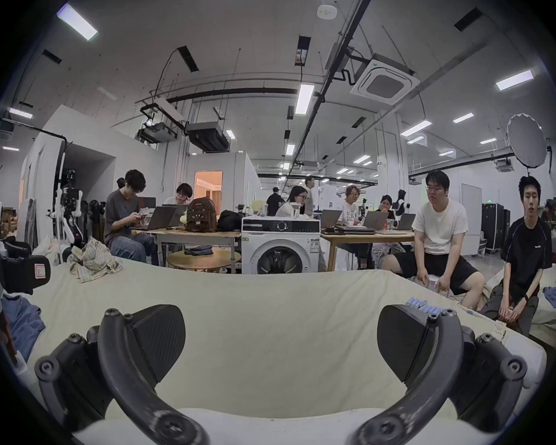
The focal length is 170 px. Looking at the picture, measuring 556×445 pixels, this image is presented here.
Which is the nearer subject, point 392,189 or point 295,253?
point 295,253

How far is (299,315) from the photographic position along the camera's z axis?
1.600 ft

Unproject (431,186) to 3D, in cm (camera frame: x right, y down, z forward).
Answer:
(111.7, -26.6, 90.8)

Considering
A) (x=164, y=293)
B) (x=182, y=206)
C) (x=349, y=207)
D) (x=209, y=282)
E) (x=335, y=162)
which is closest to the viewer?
(x=164, y=293)

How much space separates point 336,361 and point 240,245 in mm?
1158

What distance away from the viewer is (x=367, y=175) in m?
7.206

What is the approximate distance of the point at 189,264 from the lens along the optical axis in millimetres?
1365

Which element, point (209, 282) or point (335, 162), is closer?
point (209, 282)

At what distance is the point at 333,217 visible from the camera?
1.712 metres

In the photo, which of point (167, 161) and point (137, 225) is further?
point (167, 161)

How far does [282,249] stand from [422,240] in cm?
115.9

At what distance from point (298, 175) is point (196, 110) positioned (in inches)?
207.48

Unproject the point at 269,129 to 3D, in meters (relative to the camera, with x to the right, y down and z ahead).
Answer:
(-0.373, -4.108, 6.920)

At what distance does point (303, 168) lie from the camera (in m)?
7.850

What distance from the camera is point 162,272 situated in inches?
29.93

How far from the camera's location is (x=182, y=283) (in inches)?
26.17

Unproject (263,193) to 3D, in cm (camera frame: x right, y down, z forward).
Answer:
(-65.9, -132.2, 786.2)

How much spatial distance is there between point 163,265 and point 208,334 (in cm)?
147.2

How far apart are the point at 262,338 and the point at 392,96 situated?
403.5 cm

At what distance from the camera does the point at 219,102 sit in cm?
513.3

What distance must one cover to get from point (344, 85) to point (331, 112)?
1.752 metres

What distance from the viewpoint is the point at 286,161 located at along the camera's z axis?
7.701 meters

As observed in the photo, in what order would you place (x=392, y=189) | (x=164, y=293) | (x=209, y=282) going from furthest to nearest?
(x=392, y=189)
(x=209, y=282)
(x=164, y=293)
